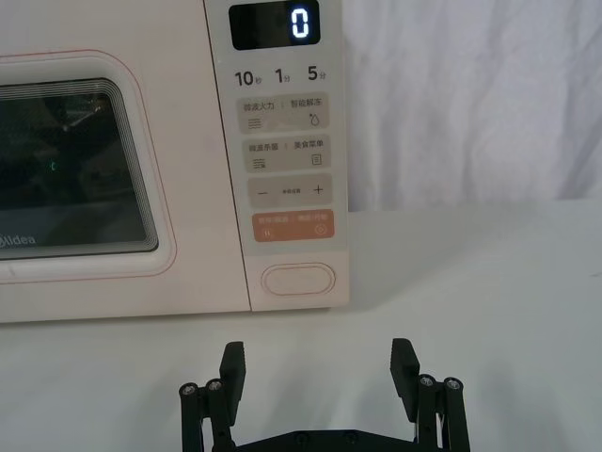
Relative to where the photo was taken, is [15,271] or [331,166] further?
[15,271]

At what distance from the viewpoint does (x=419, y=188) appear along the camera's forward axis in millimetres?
580

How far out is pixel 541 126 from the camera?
532mm

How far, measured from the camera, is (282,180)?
25.7cm

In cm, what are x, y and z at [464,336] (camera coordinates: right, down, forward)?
(12.6, 8.3, 28.4)

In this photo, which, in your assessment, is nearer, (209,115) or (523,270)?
(209,115)

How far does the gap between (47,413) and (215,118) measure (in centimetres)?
22.3

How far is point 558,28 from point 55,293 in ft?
2.134

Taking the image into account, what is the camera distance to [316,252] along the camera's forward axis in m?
0.282

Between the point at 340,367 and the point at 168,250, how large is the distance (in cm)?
15.5

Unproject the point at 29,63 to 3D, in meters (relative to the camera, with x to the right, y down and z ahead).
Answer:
(-0.169, -0.103, 0.229)

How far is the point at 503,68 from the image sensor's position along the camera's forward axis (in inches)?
19.80

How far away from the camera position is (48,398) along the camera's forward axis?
25.2 cm

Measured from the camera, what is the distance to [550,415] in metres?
0.221

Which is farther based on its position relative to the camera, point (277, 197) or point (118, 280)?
point (118, 280)

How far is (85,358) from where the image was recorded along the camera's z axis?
0.285 m

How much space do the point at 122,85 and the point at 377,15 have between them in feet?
1.233

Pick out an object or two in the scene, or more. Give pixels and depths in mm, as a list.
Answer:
- button (298, 280): 292 mm
- orange key (293, 226): 272 mm
